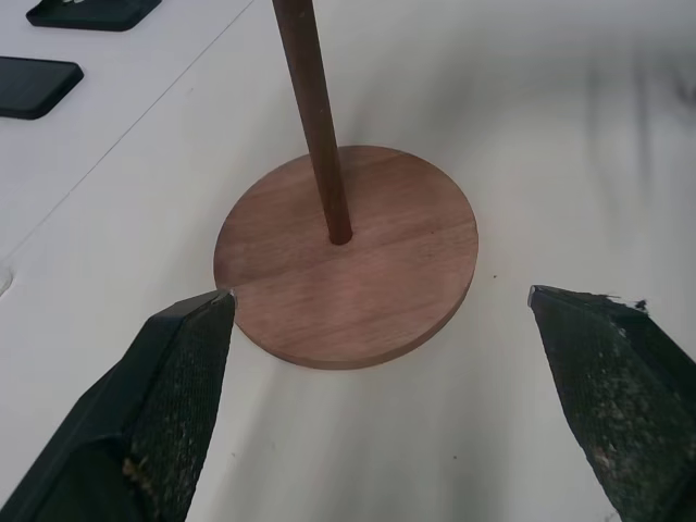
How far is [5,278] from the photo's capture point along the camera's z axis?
27.0 centimetres

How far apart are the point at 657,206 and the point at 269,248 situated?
0.206m

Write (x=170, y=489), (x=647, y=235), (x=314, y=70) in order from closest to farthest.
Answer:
(x=170, y=489) < (x=314, y=70) < (x=647, y=235)

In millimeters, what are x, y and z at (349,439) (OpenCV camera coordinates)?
(1, 75, 182)

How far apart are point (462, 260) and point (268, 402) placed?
11.5 cm

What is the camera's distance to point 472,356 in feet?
0.635

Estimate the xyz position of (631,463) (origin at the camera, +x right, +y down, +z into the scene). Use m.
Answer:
(0.046, 0.032, 0.068)

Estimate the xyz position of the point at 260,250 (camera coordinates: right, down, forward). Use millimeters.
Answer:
(-48, -7, 235)

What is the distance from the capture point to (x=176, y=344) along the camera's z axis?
0.070 meters

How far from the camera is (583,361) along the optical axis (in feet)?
0.266

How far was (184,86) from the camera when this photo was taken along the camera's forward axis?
1.195ft

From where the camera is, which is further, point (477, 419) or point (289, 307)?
point (289, 307)

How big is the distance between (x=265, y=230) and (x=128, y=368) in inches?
7.13

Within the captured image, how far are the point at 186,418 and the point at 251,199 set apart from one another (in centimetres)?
19.9

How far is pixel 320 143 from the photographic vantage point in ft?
0.577

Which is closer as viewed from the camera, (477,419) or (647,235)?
(477,419)

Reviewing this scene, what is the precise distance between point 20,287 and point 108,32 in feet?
1.059

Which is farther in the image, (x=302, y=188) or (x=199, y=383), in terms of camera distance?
(x=302, y=188)

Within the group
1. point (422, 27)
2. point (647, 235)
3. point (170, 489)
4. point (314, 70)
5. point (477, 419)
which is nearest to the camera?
point (170, 489)

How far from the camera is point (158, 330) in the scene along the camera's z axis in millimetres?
73

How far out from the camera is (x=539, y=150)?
0.253 meters

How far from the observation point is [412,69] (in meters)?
0.317
